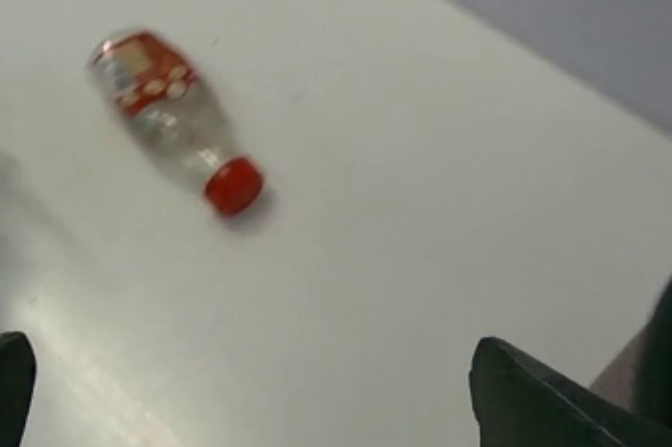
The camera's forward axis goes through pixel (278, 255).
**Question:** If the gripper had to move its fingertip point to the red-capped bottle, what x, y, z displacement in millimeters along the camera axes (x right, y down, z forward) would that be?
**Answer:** (-88, -142, 373)

